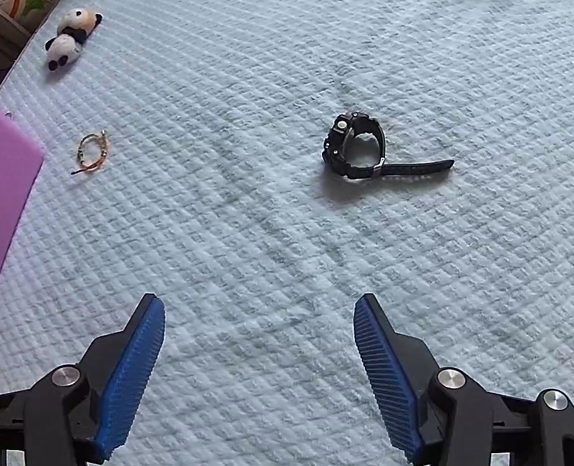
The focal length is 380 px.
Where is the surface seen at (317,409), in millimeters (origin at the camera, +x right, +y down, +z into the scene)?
(30, 164, 322)

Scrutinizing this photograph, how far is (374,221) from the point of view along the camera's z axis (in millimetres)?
366

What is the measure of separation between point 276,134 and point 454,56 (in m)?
0.253

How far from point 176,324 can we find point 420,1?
532mm

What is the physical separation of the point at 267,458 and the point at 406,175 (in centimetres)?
31.5

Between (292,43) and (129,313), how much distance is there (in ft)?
1.295

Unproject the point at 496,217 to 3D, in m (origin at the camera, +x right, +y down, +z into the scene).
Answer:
(0.215, -0.013, 0.345)

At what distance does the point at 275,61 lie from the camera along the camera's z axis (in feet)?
1.487

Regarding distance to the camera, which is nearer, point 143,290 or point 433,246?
point 433,246

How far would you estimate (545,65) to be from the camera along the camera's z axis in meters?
0.382

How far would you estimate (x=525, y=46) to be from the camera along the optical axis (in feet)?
1.286

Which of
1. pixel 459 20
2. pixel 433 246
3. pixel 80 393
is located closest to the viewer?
pixel 80 393

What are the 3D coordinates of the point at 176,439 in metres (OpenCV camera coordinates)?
(-0.109, 0.213, 0.333)

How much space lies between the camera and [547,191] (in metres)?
0.337

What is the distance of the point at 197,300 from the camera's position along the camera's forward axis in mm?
378

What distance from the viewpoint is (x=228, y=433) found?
1.075 ft

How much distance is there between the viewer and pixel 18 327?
407 millimetres

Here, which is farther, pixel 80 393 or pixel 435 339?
pixel 435 339

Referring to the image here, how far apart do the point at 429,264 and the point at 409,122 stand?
160mm

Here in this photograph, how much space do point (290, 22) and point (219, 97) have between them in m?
0.155

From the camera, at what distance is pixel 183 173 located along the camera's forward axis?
433 millimetres

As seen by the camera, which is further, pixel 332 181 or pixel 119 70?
pixel 119 70

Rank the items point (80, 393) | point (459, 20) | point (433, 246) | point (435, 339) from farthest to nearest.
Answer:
point (459, 20)
point (433, 246)
point (435, 339)
point (80, 393)
